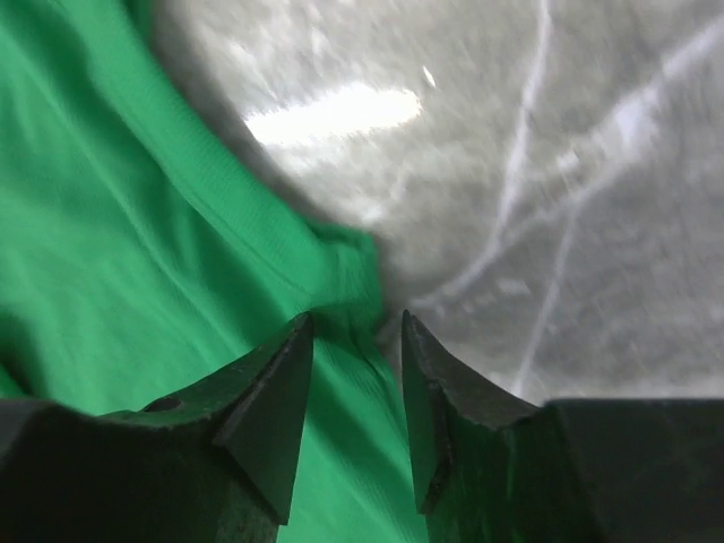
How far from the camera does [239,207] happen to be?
15.0 cm

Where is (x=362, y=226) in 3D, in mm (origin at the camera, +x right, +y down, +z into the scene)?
(-3, -14, 147)

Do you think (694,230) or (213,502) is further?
(694,230)

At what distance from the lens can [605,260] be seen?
13.0 cm

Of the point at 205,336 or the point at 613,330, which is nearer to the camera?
the point at 613,330

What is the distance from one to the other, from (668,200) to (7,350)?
281 mm

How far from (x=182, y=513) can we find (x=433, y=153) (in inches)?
4.32

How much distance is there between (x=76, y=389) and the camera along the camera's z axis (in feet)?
0.689

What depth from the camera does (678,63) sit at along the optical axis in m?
0.109

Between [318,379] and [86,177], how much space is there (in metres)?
0.117

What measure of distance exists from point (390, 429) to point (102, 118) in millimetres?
149

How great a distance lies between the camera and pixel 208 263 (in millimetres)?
158

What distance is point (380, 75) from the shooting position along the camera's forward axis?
130mm

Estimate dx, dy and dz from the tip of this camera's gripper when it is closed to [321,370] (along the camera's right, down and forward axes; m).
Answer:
(-0.012, 0.018, 0.011)

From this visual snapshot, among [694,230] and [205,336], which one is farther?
[205,336]

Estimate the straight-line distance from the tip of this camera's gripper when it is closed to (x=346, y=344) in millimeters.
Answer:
12

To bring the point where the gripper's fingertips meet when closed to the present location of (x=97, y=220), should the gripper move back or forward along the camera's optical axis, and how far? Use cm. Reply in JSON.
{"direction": "forward", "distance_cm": 2.2}

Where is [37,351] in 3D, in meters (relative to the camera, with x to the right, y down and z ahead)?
(-0.159, 0.039, 0.210)

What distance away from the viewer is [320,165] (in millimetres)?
144

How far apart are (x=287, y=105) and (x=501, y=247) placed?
0.081 m

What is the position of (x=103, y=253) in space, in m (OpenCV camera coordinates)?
(-0.106, -0.006, 0.176)

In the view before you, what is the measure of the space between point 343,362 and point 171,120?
0.100 metres

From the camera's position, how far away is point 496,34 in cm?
11.8

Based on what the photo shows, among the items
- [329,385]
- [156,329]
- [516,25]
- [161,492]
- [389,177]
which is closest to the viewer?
[161,492]

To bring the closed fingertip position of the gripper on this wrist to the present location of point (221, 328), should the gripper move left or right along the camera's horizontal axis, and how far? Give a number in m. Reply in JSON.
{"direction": "left", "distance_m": 0.048}

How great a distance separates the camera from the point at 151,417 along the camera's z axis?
0.066 metres

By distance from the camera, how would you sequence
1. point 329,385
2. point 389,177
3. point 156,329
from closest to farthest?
1. point 389,177
2. point 329,385
3. point 156,329
